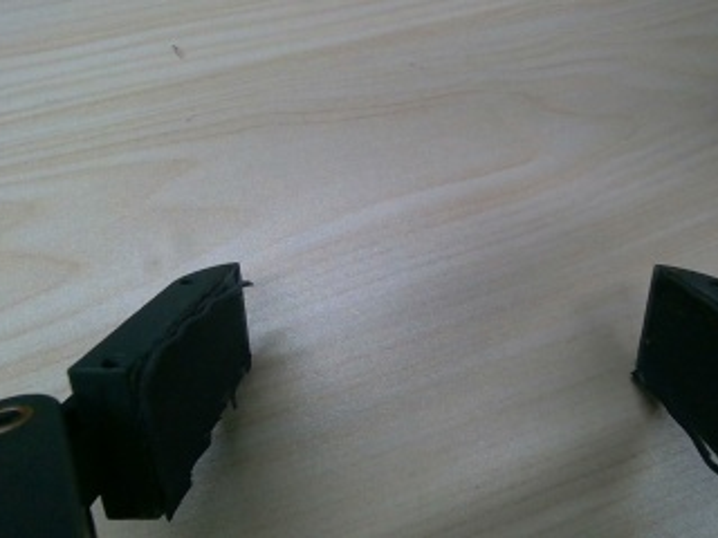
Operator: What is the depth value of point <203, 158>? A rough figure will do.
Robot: Approx. 13 cm.
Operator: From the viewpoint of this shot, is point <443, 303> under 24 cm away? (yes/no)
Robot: Yes.
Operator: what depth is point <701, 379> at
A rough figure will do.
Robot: Approx. 7 cm.
